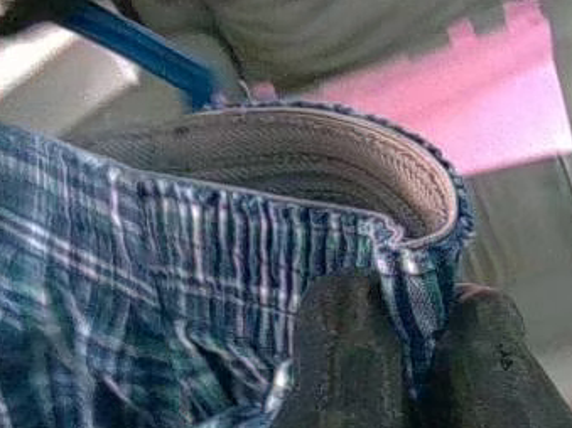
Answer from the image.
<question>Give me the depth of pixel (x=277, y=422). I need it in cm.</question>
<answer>Its depth is about 6.7 centimeters.</answer>
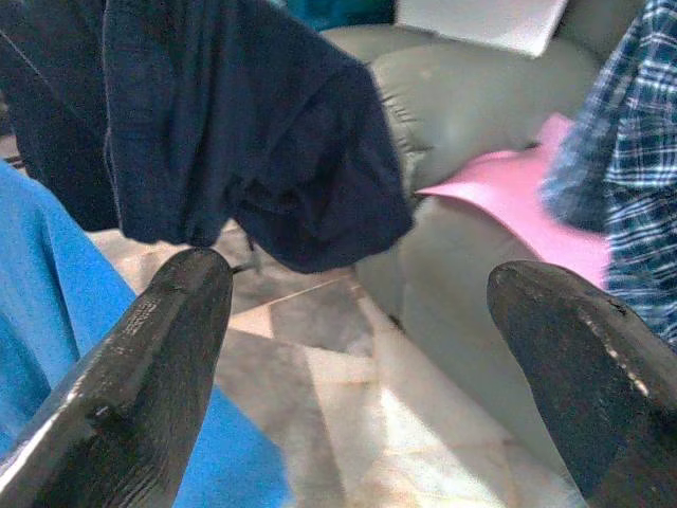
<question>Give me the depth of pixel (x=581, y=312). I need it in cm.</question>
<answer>Its depth is about 7.1 centimeters.</answer>
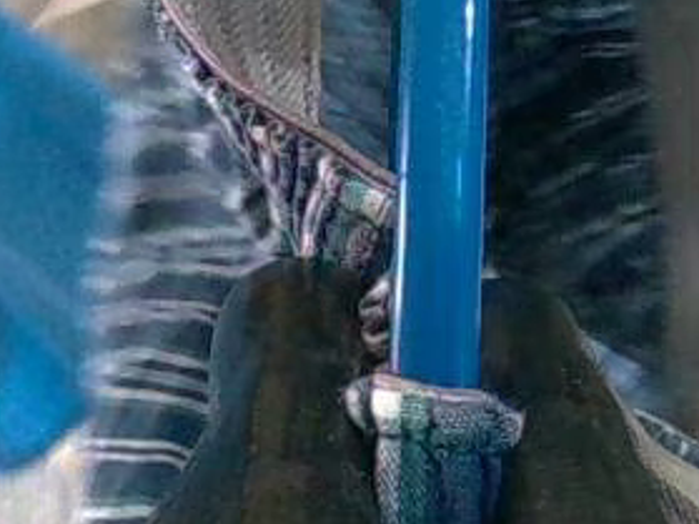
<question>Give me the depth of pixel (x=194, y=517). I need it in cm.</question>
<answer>Its depth is about 6.1 centimeters.</answer>
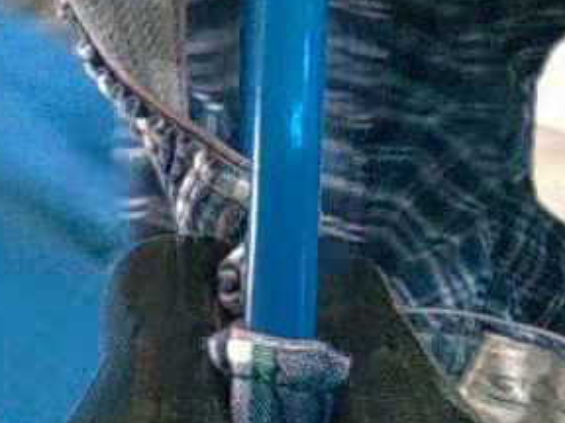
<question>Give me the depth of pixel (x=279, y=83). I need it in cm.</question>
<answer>Its depth is about 7.2 centimeters.</answer>
